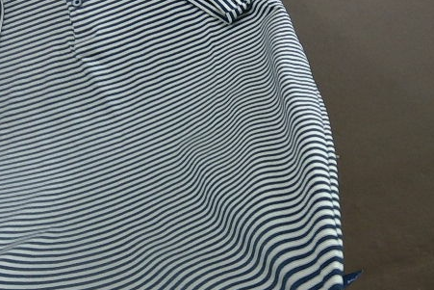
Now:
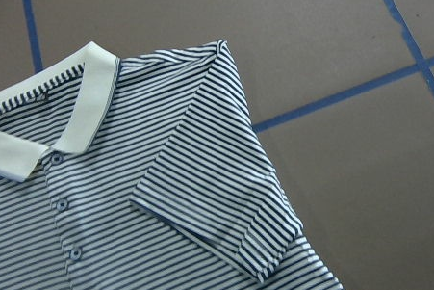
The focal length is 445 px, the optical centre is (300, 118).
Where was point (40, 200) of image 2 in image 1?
out of view
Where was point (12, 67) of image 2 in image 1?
out of view
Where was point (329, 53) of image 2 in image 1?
out of view
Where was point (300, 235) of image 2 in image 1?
out of view
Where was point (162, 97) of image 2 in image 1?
out of view
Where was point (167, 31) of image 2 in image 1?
out of view
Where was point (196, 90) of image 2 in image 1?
out of view
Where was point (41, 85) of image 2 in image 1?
out of view
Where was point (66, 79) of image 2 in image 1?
out of view
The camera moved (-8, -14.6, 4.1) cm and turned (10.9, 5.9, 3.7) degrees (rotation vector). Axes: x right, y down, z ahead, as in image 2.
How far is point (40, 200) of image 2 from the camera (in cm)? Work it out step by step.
Same point in image 1: out of view, so can't triangulate
Depth ≈ 44.6 cm
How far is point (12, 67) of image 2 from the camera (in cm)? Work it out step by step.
Same point in image 1: out of view, so can't triangulate
Depth ≈ 50.7 cm
